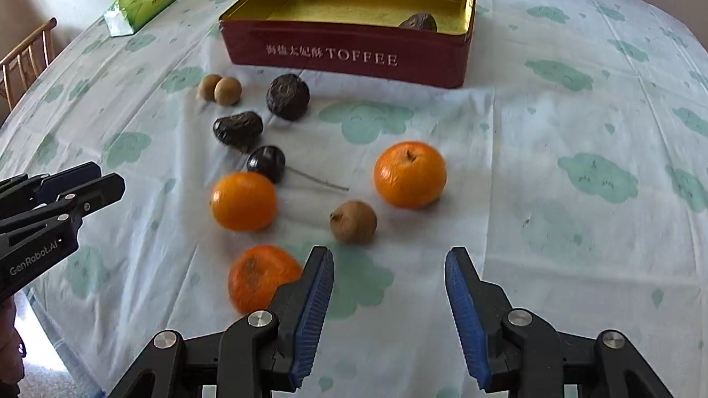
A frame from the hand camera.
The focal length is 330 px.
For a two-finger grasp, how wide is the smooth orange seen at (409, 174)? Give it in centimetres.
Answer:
4.1
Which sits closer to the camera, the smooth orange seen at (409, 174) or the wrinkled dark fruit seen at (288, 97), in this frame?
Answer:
smooth orange
